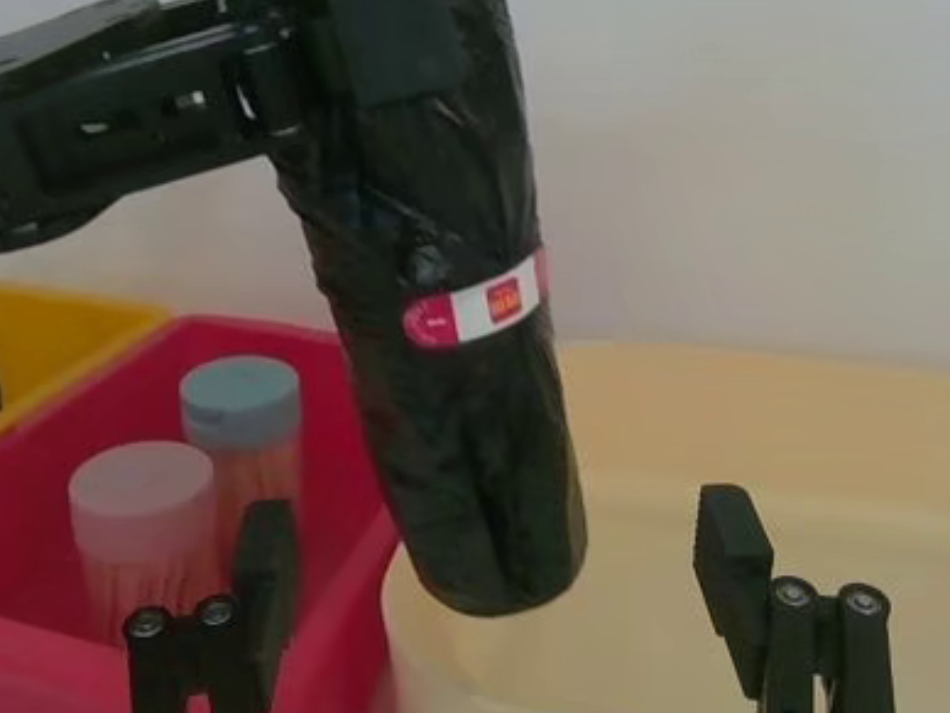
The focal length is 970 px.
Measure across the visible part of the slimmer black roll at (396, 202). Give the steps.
True size ≈ 4.2 cm
Endpoints: (302, 225), (533, 171)
Size in pixels = √((533 - 302)² + (225 - 171)²) = 237 px
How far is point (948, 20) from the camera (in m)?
0.40
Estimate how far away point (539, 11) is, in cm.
45.3
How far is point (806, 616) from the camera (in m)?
0.14
